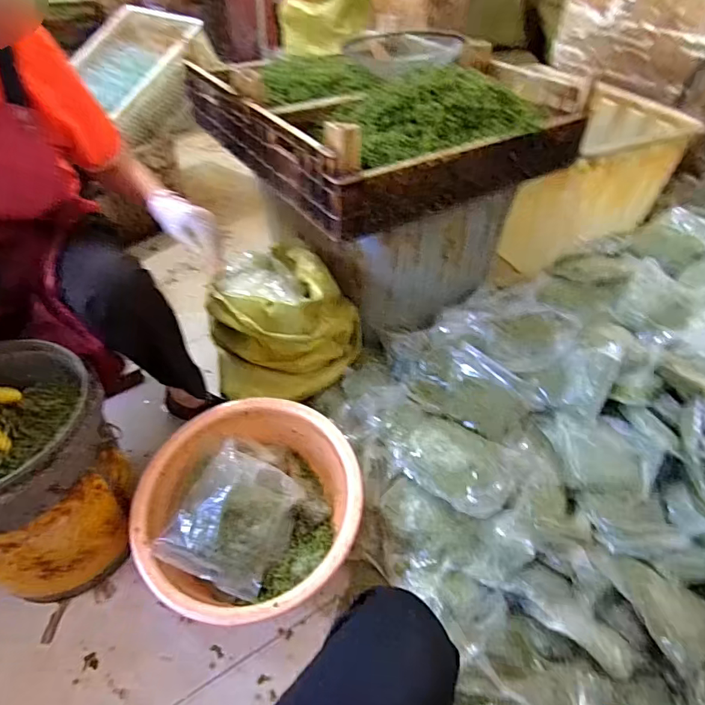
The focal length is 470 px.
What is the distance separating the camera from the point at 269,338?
1005 millimetres

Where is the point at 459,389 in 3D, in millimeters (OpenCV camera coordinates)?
(238, 82, 1044)

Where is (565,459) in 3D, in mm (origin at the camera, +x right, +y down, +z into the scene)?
(411, 206, 901)

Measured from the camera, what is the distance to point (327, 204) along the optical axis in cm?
83.9

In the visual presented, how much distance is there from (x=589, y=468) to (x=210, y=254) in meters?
0.803

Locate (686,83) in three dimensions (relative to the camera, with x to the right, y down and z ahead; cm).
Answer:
(107.3, -86.3, 150.3)

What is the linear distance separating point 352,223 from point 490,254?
597mm

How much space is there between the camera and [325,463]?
90.7 cm

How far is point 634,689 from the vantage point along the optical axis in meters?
0.697

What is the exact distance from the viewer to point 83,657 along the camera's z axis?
77.3 centimetres

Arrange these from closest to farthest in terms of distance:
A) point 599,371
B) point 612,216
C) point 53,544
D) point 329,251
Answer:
point 53,544 < point 599,371 < point 329,251 < point 612,216

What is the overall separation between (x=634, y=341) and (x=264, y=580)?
0.892 metres

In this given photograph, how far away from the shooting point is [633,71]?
1635 millimetres

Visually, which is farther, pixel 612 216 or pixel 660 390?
pixel 612 216

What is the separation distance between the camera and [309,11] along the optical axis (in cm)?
196.0

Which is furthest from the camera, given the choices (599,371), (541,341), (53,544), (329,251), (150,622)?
(329,251)

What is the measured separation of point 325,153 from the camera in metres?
0.780

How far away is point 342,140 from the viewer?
2.451ft

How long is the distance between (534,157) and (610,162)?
409mm

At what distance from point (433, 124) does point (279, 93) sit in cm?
46.8

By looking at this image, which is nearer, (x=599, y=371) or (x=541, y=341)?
(x=599, y=371)

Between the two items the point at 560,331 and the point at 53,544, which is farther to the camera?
the point at 560,331

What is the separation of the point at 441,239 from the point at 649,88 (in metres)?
1.143
